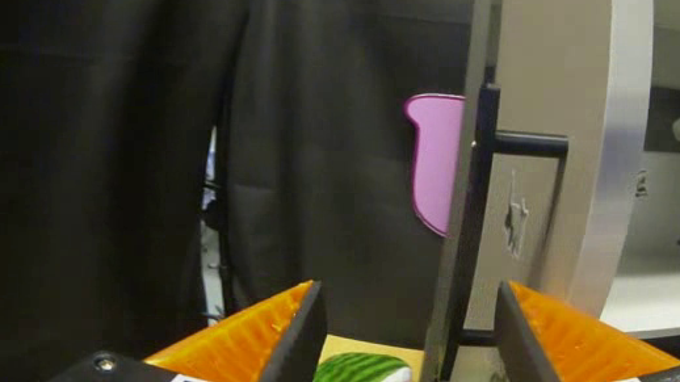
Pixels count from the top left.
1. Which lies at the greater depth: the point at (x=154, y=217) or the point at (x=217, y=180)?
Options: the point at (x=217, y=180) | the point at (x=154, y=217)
the point at (x=217, y=180)
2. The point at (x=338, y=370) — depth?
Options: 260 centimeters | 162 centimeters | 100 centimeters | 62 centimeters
62 centimeters
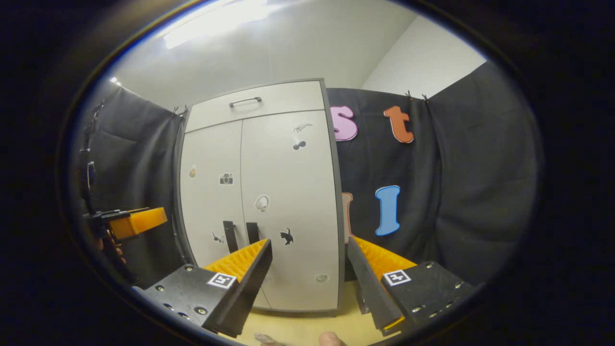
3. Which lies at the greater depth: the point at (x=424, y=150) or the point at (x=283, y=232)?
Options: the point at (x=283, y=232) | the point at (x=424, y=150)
the point at (x=424, y=150)
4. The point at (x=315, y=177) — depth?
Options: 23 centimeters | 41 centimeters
41 centimeters
